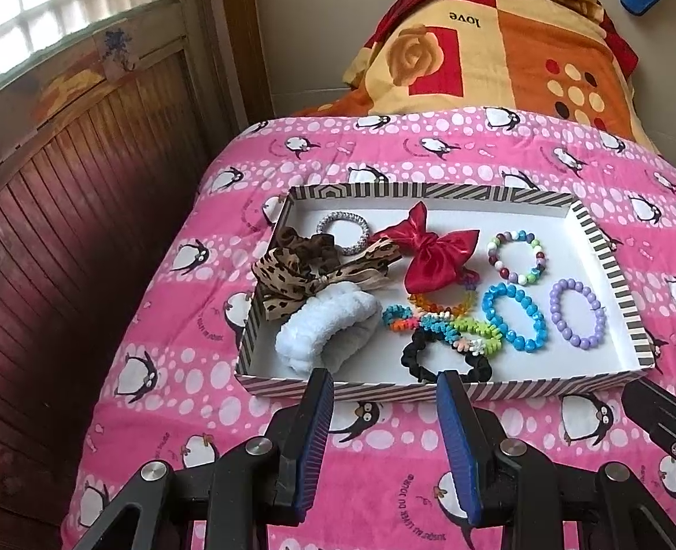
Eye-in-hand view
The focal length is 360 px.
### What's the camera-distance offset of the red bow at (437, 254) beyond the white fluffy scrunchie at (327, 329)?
5.7 cm

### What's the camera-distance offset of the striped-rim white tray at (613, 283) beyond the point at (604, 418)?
5.6 cm

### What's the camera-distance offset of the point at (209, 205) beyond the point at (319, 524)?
22.8 cm

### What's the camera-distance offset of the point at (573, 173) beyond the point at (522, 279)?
9.4 cm

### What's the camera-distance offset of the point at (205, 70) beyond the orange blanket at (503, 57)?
10.8 cm

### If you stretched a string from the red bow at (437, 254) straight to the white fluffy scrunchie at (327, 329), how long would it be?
12.3 cm

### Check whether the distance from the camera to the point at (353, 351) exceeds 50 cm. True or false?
false

